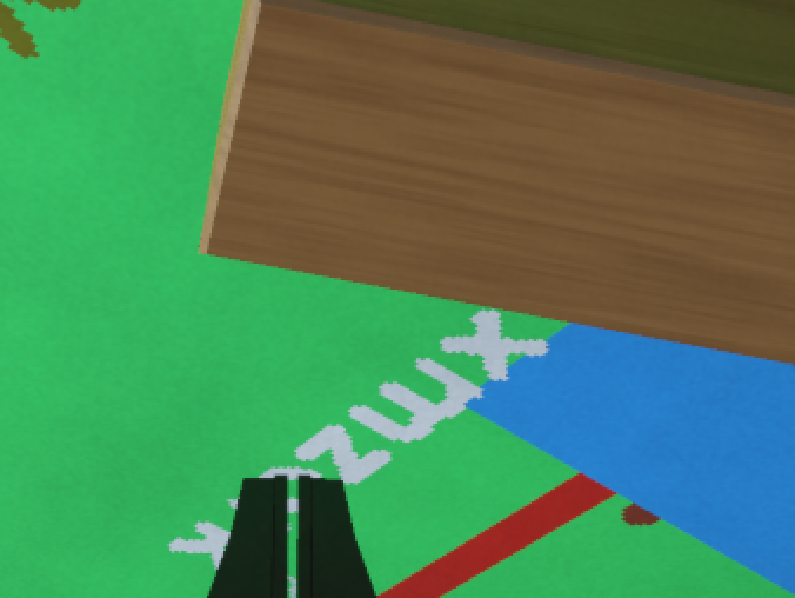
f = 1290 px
Prompt: How far must you still advance to be level with the surface at 624,561? Measure in inches. Format: JSON
Response: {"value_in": 1.1}

Prompt: Is the gap between the fingertips and the block smaller than 5 inches? Format: JSON
Response: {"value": true}

Prompt: what correction lines the end effector up with the surface at 111,575? horizontal and vertical
Measure in inches. Format: JSON Count right and up as positive.
Response: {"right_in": -0.9, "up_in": -1.8}

